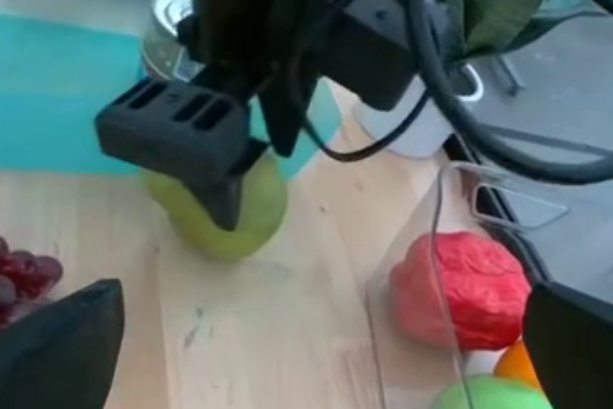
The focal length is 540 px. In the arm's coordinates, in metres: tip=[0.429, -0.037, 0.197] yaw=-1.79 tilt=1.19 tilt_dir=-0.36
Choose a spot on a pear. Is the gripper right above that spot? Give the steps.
Pear: pixel (261, 211)
Going straight down, the gripper lands: below the image
Offset right in the image ≈ 0.029 m
Offset up in the image ≈ 0.161 m
Image right, in the arm's axes = (cos(yaw), sin(yaw)) = (cos(-1.79), sin(-1.79)) = (-0.217, -0.976)
Image up, in the arm's axes = (-sin(yaw), cos(yaw)) = (0.976, -0.217)
Move = offset right * image right + offset up * image up = 0.029 * (-0.217, -0.976) + 0.161 * (0.976, -0.217) = (0.151, -0.063) m
Target = tip + move = (0.429, -0.037) + (0.151, -0.063) = (0.580, -0.100) m
Length of the move = sqrt(0.151^2 + (-0.063)^2) = 0.164 m
Lined up (within 0.02 m)? 0.164 >= 0.02, so no
